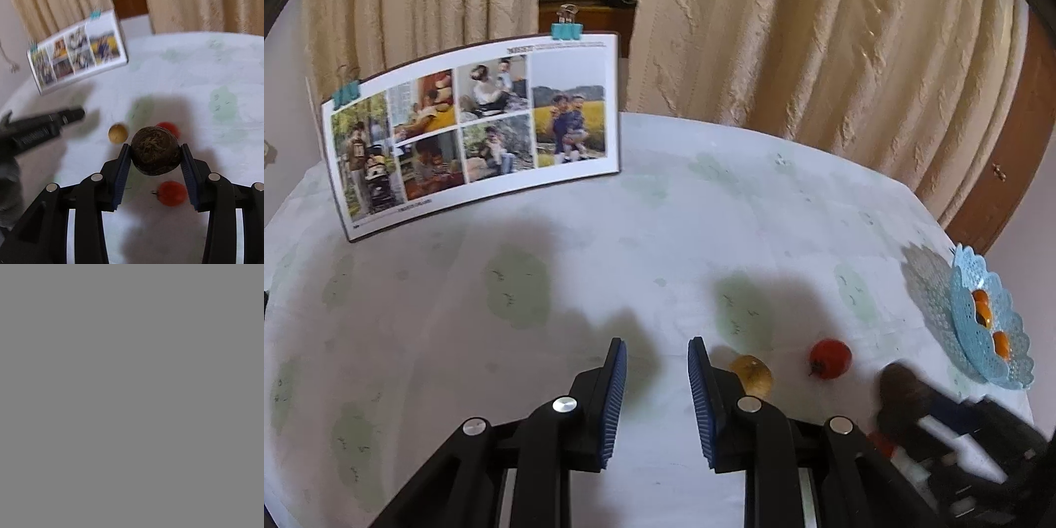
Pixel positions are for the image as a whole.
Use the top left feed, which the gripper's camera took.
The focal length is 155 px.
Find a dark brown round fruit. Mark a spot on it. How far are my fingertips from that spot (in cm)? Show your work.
Where the fingertips would meet: pixel (155, 152), depth ≈ 12.9 cm
Dark brown round fruit: pixel (154, 150), depth ≈ 10.9 cm
Forward = object depth − fingertip depth = 10.9 − 12.9 = -2.0 cm
Right of the fingertips ≈ -0.1 cm
Down from the fingertips ≈ -0.7 cm
Straight-line distance = √(forward² + right² + down²) = √((-2.0)² + (-0.1)² + (-0.7)²) = 2.1 cm
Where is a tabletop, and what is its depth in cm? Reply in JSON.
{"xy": [243, 141], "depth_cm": 15.9}
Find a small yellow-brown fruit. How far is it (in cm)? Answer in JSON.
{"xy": [118, 133], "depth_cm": 18.8}
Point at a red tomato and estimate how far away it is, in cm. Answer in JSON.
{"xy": [171, 193], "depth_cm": 12.0}
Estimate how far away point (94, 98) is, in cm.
29.0
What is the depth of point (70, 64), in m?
0.36
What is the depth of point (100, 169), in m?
0.18
